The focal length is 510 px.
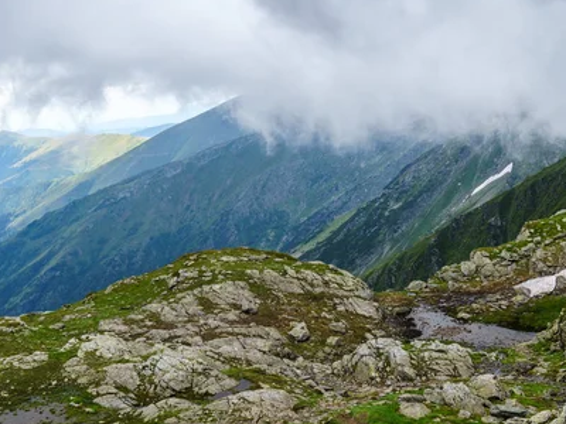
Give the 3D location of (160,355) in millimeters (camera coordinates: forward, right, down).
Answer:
(55740, -12875, 15249)

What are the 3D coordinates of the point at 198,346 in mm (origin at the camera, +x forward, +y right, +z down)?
(69104, -11002, 17890)

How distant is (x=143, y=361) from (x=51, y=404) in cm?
992

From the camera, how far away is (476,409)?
40.7 meters

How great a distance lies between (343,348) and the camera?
7809 cm

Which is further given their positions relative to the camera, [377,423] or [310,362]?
[310,362]

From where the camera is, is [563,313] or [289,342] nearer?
[563,313]

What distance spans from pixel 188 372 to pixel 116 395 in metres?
7.08

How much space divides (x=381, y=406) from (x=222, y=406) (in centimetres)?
1314

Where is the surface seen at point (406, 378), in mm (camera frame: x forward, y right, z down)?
(57553, 14090, 18832)

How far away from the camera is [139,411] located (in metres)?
46.6

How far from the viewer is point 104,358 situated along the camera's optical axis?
60.2 metres

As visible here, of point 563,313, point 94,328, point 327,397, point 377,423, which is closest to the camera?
point 377,423

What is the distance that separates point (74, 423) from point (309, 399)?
20625 millimetres

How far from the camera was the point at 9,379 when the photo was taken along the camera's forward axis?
181 feet

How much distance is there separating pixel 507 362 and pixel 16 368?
56132 millimetres

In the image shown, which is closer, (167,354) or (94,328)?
(167,354)

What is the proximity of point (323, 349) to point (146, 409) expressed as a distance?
3540 cm

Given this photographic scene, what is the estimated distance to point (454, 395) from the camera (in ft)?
139

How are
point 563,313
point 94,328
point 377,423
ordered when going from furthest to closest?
point 94,328 > point 563,313 > point 377,423

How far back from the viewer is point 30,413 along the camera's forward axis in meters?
48.3

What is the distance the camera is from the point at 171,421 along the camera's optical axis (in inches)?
1683

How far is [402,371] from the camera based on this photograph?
192 feet
